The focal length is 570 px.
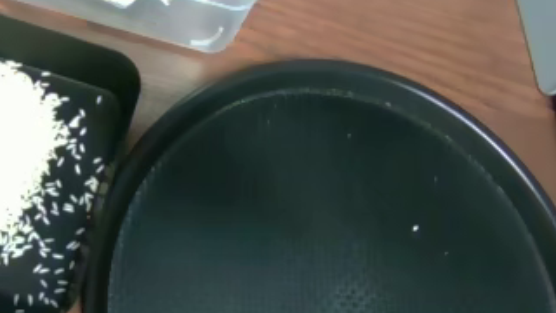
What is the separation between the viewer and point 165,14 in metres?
0.407

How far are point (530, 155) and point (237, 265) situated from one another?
27.7cm

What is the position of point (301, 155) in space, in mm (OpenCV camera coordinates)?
(16, 0, 433)

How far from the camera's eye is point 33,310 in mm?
331

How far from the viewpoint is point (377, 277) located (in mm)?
419

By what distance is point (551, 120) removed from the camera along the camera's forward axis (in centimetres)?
53.5

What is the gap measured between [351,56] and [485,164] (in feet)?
0.445

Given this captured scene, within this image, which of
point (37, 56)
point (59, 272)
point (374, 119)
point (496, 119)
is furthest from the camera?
point (496, 119)

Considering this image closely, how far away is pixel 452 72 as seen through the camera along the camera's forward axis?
0.519 metres

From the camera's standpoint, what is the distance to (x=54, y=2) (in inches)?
15.82

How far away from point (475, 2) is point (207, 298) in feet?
1.230

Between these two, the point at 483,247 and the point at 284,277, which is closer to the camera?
the point at 284,277

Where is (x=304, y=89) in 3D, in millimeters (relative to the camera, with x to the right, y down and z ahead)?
(19, -52, 455)

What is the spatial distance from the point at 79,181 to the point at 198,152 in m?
0.088

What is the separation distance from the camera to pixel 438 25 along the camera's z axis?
1.750 ft

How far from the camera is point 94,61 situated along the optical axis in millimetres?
384

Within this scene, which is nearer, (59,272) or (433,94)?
(59,272)

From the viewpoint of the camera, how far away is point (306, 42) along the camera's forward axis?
0.479 metres

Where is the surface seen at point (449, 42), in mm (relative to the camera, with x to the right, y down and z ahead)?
(146, -100, 530)

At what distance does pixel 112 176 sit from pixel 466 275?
269 millimetres

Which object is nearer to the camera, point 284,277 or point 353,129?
point 284,277

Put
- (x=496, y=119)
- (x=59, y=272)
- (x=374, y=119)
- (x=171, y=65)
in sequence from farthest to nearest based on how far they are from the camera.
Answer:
1. (x=496, y=119)
2. (x=374, y=119)
3. (x=171, y=65)
4. (x=59, y=272)

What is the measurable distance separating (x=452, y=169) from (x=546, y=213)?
7.4 centimetres
